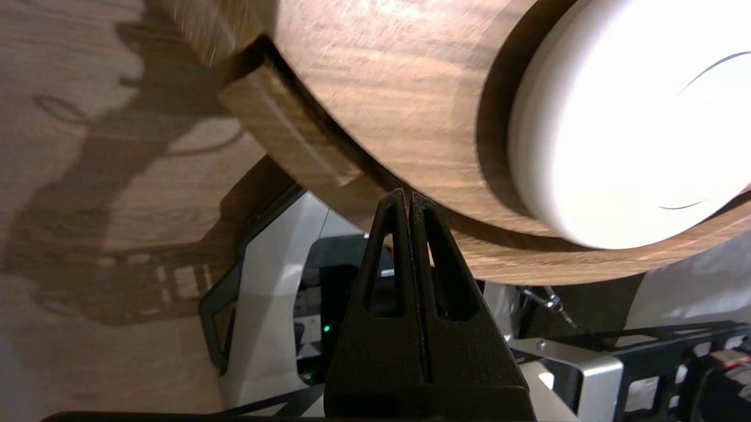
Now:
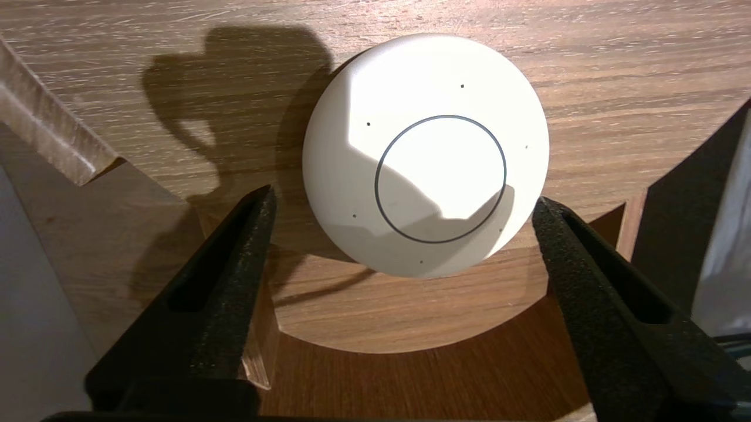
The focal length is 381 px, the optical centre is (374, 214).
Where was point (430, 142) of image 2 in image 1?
[730, 83]
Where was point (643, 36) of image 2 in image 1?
out of view
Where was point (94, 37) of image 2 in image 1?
out of view
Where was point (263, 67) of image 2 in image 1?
out of view
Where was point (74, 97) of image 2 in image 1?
out of view
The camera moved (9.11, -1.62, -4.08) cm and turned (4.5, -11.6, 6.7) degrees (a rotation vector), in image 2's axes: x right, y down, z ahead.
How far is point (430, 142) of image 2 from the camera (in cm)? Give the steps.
In image 1: (730, 83)
Lens distortion: small
Without the rotation = (730, 83) rotated by (-4.5, 11.6, -6.7) degrees = (872, 34)
Disparity in x = 872 - 430 = 442 px
Pixels from centre = 872 - 374 = 498 px
Depth = (focal length · move right - pixels from centre · move ahead) / disparity = (381 · 9.11 - 498 · (-4.08)) / 442 = (3470.91 - (-2031.84)) / 442 = 5502.75 / 442 = 12.4 cm
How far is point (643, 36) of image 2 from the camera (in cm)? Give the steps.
In image 1: out of view, so can't triangulate
Estimated depth ≈ 16.3 cm
